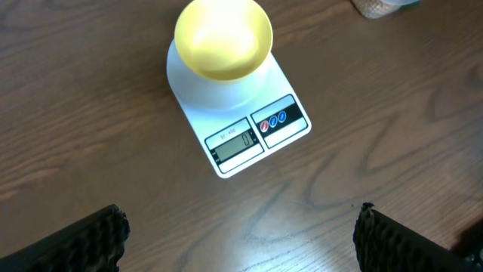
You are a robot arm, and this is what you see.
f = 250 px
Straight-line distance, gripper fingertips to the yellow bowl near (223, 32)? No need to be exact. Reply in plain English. The yellow bowl near (223, 32) is 0.30 m away.
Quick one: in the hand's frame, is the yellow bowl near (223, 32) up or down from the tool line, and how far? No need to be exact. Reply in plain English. Move 0.05 m up.
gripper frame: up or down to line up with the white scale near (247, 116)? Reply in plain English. It's down in the gripper's frame.
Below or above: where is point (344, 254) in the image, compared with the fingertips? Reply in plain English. Point (344, 254) appears below the fingertips in the image.
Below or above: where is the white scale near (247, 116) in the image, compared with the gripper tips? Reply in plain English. The white scale near (247, 116) appears above the gripper tips in the image.
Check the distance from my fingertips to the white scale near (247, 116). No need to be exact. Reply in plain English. The gap is 0.26 m.
